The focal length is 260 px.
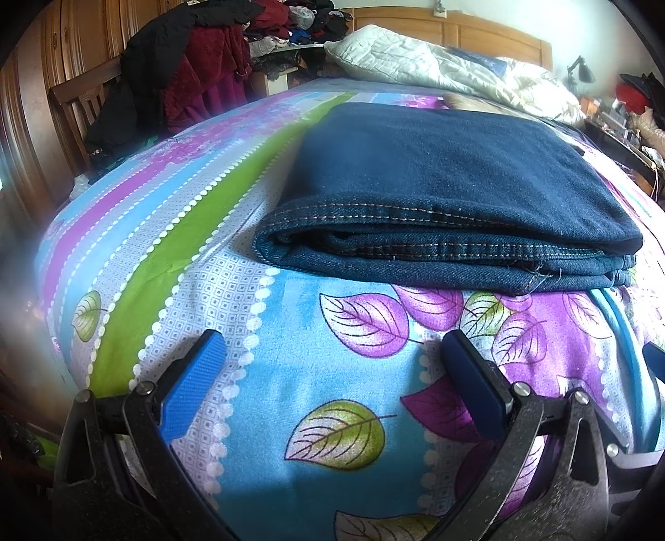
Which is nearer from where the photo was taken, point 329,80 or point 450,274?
point 450,274

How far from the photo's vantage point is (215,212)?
0.175 meters

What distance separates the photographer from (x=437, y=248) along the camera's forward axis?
11.8cm

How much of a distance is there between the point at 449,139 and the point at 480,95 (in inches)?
37.70

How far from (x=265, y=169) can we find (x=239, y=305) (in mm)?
147

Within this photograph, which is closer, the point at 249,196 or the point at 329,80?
the point at 249,196

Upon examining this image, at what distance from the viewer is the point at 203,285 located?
0.408ft

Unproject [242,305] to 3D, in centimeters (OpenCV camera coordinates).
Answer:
(-4.0, 1.8, 11.7)

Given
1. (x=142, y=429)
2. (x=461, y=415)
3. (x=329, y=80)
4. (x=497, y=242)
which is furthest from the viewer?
(x=329, y=80)

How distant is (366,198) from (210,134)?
15.09 inches

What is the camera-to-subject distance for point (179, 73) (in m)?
0.526

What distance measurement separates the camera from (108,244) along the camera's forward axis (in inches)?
6.10

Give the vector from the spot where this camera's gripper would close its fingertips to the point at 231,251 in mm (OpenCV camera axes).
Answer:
(-55, -44, 11)

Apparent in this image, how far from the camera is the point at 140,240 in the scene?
15.5 cm

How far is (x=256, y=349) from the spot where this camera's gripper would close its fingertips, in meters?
0.042

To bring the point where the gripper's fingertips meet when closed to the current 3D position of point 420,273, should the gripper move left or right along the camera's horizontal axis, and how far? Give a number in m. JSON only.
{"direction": "right", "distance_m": 0.045}

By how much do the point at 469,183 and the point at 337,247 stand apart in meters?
0.095

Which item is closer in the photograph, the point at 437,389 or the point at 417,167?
the point at 437,389

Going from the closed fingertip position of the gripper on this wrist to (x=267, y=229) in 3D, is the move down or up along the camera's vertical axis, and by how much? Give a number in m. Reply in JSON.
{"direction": "up", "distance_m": 0.053}

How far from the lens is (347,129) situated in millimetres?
202

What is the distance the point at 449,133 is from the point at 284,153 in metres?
0.163

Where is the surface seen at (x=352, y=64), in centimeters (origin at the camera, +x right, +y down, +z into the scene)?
(11.2, -87.5, 84.7)

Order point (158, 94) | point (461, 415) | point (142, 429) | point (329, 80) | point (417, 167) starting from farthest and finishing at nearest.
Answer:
point (329, 80) → point (158, 94) → point (417, 167) → point (461, 415) → point (142, 429)

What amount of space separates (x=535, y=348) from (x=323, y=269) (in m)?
0.116

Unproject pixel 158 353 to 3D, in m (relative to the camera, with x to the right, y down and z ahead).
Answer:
(-0.079, 0.040, 0.096)

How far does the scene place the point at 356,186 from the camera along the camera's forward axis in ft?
0.454

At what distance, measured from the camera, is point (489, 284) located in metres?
0.110
